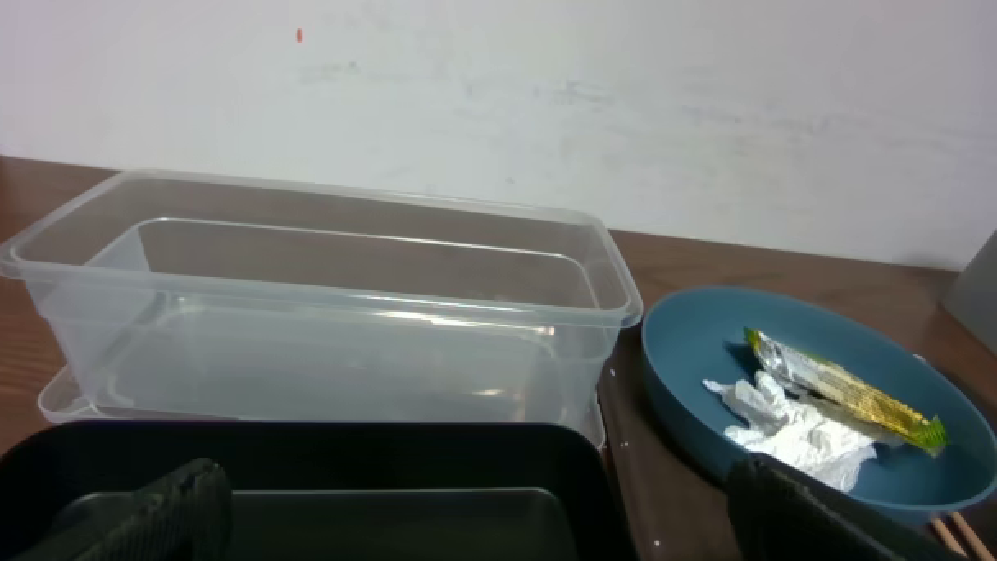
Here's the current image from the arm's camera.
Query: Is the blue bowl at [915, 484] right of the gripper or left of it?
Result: right
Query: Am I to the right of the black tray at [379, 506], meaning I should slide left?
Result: yep
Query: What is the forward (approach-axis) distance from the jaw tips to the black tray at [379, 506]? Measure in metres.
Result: 0.125 metres
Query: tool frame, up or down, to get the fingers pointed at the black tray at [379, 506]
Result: down
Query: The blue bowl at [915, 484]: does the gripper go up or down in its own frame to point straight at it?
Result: down
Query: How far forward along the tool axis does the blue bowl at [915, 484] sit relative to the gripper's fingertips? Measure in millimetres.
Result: 148 millimetres
